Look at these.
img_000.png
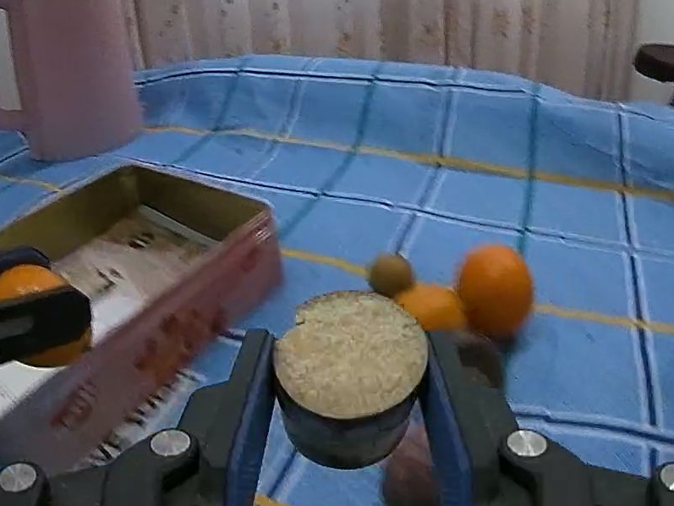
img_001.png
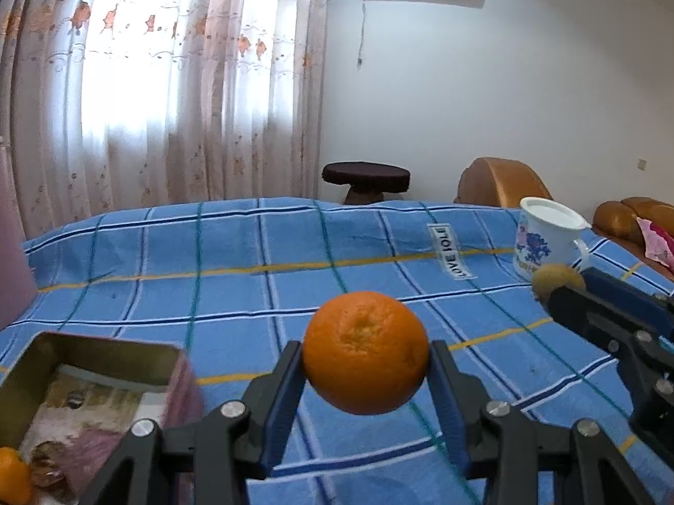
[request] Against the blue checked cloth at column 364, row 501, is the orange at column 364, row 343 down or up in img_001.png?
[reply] up
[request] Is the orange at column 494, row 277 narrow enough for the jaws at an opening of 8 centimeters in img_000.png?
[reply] yep
